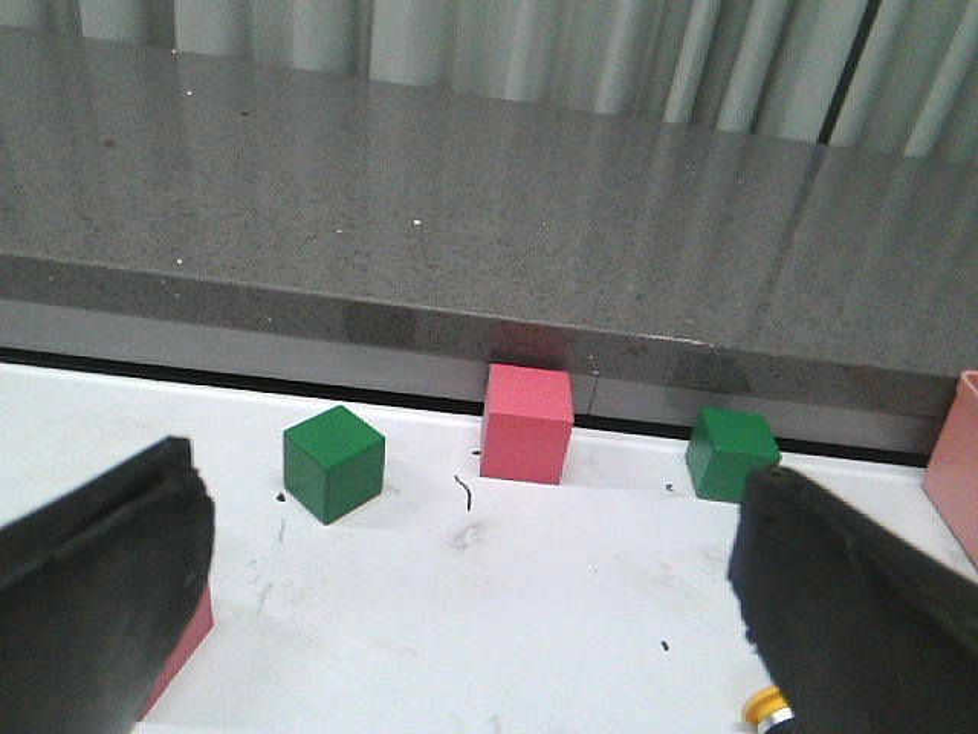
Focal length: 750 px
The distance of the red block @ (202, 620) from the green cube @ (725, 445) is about 35.3 centimetres.
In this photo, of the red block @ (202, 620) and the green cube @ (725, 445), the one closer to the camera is the red block.
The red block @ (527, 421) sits 51.3 centimetres from the camera.
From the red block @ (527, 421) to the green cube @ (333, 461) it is 13.3 centimetres.
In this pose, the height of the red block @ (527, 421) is 6.0 centimetres.
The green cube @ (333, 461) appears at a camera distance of 46.8 centimetres.
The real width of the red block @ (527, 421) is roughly 6.0 centimetres.
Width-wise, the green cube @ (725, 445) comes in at 6.7 centimetres.
